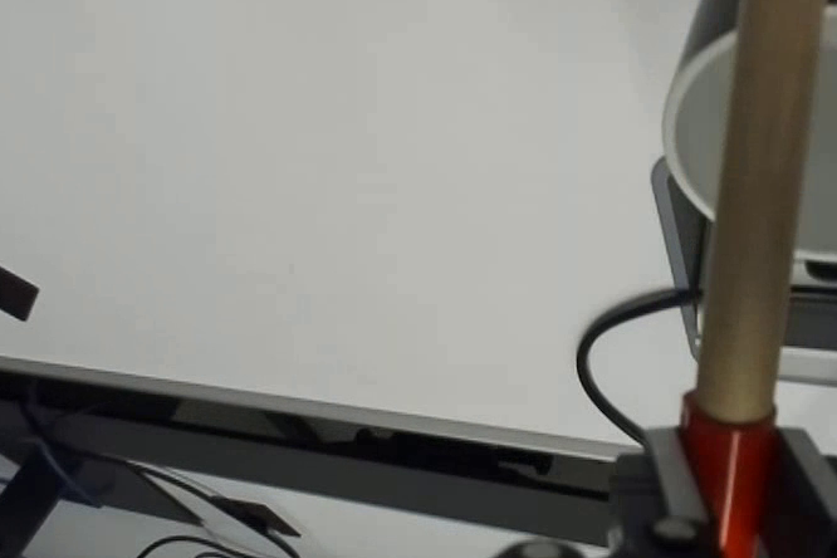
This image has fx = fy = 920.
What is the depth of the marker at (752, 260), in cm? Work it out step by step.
Real size ≈ 1.3 cm
Edge pixels: (707, 255), (792, 265)
Size in pixels = sqrt((792 - 707)^2 + (265 - 255)^2) = 86 px
Depth = focal length * real size / size in pixels = 920 * 1.3 / 86 = 13.9 cm
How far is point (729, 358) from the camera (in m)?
0.151
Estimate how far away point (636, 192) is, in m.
0.401
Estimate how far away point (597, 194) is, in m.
0.408
